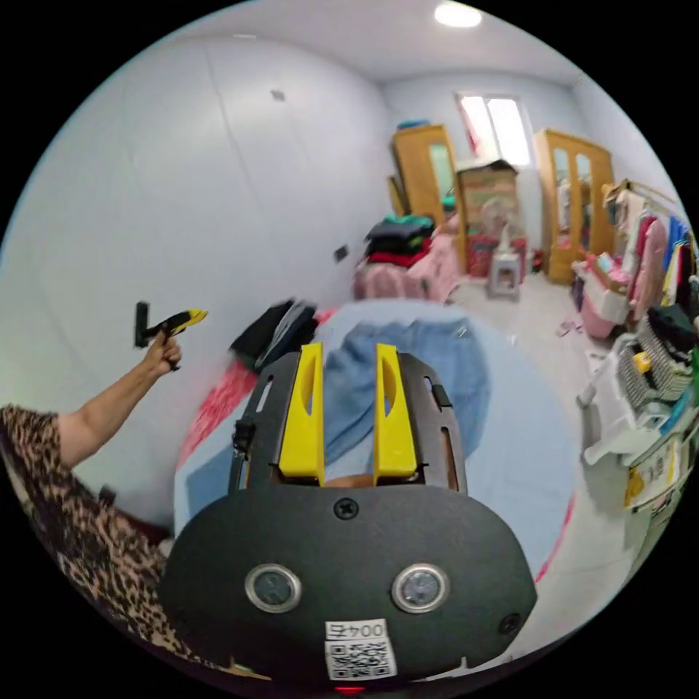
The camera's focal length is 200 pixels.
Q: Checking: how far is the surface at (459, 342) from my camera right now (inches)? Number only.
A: 23.2
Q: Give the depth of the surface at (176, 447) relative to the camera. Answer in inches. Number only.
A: 30.2
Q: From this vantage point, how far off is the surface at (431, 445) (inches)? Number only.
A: 2.6
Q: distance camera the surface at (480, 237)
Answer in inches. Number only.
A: 73.2
